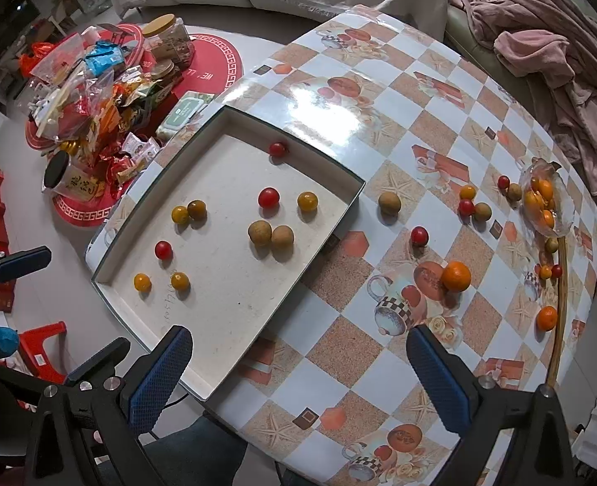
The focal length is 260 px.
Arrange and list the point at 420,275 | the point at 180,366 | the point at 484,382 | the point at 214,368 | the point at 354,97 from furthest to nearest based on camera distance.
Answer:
the point at 354,97 > the point at 420,275 > the point at 214,368 > the point at 180,366 > the point at 484,382

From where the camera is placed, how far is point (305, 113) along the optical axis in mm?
327

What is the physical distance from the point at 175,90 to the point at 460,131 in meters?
0.725

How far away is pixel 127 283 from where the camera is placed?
277mm

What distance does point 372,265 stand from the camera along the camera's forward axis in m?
0.282

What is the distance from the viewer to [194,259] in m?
0.281

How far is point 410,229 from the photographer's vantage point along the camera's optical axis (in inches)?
11.37

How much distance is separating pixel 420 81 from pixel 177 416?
1210 mm

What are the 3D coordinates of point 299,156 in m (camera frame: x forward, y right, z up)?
(0.305, 0.001, 0.107)

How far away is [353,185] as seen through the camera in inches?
11.12

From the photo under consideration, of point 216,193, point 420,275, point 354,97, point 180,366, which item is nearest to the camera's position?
point 180,366

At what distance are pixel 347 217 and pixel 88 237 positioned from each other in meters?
1.199

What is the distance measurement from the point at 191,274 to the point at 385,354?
240 mm

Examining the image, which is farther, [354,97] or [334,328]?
[354,97]

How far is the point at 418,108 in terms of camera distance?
1.069ft

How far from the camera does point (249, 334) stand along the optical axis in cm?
26.3

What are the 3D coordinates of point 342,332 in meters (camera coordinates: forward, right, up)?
(0.268, 0.048, -0.098)

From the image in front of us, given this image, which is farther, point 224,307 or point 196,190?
point 196,190

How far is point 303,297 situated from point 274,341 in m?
0.059

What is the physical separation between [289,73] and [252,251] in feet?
0.947

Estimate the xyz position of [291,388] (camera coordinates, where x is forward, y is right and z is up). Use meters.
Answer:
(0.254, -0.008, -0.163)

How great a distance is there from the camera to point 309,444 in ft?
0.767
